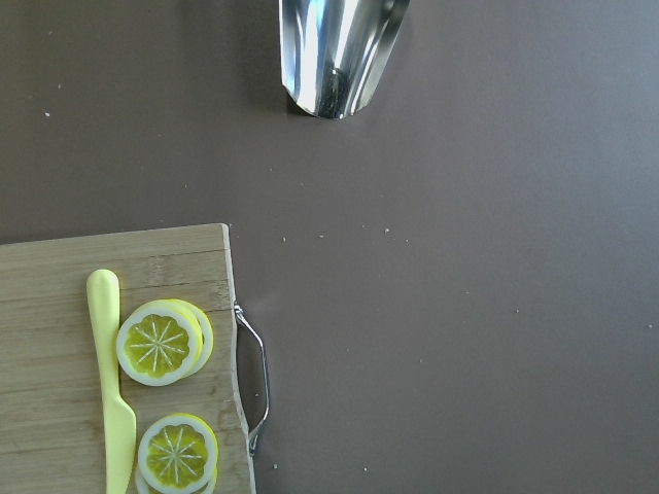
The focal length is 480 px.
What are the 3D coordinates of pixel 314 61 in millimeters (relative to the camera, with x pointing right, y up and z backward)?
(-12, 137, -354)

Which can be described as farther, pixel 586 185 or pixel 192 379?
pixel 586 185

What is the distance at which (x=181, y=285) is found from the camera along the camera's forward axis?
354 millimetres

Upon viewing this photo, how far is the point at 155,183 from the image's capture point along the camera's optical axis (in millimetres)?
371

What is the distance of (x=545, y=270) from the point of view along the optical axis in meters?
0.381

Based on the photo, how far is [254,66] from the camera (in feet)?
1.227

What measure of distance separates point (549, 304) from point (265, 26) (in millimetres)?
315

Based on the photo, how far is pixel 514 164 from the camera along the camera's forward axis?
380mm

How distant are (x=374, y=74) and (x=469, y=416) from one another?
275mm

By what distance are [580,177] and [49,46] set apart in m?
0.431

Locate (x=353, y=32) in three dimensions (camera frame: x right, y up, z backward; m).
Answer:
(0.017, 0.157, -0.350)

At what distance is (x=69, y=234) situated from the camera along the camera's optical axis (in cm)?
36.8

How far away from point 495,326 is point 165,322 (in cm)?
25.3

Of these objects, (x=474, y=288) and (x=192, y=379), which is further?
(x=474, y=288)

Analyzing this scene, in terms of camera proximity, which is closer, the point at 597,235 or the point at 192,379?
the point at 192,379

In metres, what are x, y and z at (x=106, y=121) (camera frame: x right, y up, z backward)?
(-0.174, 0.096, -0.370)

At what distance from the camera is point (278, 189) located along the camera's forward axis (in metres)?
0.374

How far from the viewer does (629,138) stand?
1.256 ft

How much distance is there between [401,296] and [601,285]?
0.533ft

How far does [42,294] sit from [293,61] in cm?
25.3

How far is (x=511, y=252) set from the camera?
380 mm
